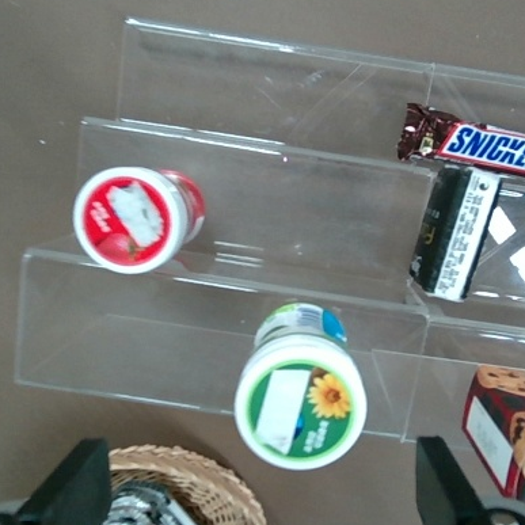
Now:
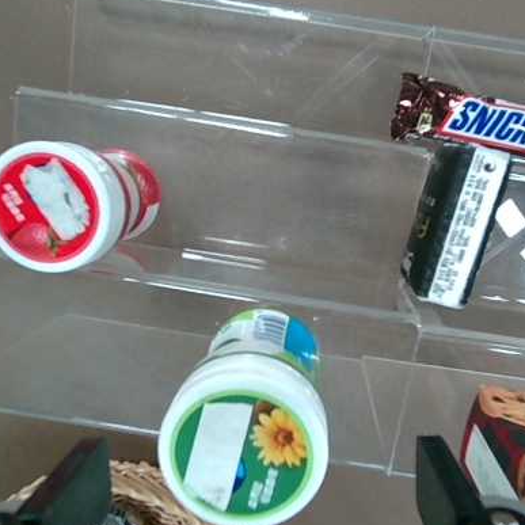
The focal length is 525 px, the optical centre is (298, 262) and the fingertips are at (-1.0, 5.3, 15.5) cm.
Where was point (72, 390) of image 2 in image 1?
[138, 373]
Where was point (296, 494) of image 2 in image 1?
[340, 441]
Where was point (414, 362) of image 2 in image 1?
[422, 349]
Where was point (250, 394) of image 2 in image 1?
[307, 362]
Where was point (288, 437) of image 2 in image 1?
[336, 396]
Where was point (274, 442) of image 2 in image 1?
[325, 400]
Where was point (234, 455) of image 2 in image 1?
[294, 410]
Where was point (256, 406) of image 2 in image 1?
[312, 372]
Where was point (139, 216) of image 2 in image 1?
[191, 227]
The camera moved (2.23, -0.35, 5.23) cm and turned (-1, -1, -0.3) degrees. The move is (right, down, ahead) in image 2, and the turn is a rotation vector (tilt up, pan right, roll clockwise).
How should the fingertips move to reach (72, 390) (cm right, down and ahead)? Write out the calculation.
In image 1: (138, 373)
Lens distortion: small
Without the rotation = (138, 373) rotated by (1, 1, 0.3) degrees = (148, 362)
Shift in x = 148 - 72 = 76 px
Pixels from centre = 148 - 298 = -150 px
Depth = (focal length · move right - pixels from centre · move ahead) / shift = (525 · 2.23 - (-150) · 5.23) / 76 = (1170.75 - (-784.5)) / 76 = 1955.25 / 76 = 25.7 cm
Right of the camera = (x - centre x) · depth / focal length = (72 - 298) · 25.7 / 525 = -11.1 cm
Down from the camera = (y - centre y) · depth / focal length = (390 - 262) · 25.7 / 525 = 6.3 cm
From the fingertips = (right, down, depth) - fingertips = (-11.1, 6.3, 25.7) - (-1.0, 5.3, 15.5) = (-10.1, 1.0, 10.2) cm
Is that point where the fingertips would close? no
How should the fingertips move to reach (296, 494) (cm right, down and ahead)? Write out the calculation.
In image 1: (340, 441)
Lens distortion: small
Without the rotation = (340, 441) rotated by (1, 1, 0.3) degrees = (348, 431)
Shift in y = 431 - 494 = -63 px
Pixels from centre = 431 - 262 = 169 px
Depth = (focal length · move down - pixels from centre · move ahead) / shift = (525 · (-0.35) - 169 · 5.23) / (-63) = (-183.75 - 883.87) / (-63) = -1067.62 / (-63) = 16.9 cm
Right of the camera = (x - centre x) · depth / focal length = (296 - 298) · 16.9 / 525 = -0.1 cm
Down from the camera = (y - centre y) · depth / focal length = (494 - 262) · 16.9 / 525 = 7.5 cm
From the fingertips = (right, down, depth) - fingertips = (-0.1, 7.5, 16.9) - (-1.0, 5.3, 15.5) = (0.9, 2.2, 1.4) cm
Is that point where the fingertips would close? no
